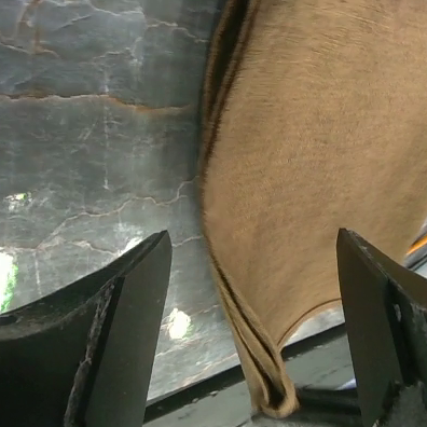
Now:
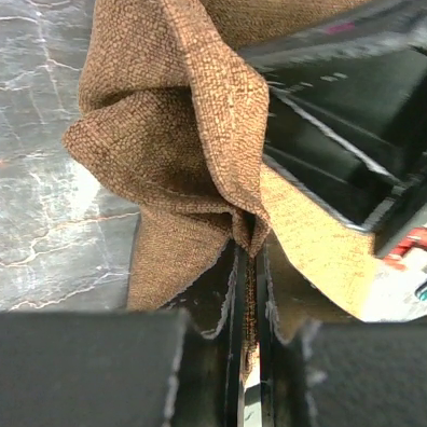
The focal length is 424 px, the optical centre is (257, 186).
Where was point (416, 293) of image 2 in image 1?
hidden
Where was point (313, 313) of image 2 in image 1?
on the gripper
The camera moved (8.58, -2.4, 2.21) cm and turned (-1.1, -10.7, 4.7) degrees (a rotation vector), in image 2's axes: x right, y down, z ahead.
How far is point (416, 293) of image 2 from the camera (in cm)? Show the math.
In image 1: hidden, so can't triangulate
Depth by eye ≈ 39.1 cm
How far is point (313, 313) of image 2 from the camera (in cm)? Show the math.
In image 1: it moves with the camera, so can't triangulate
Depth by eye ≈ 7.8 cm
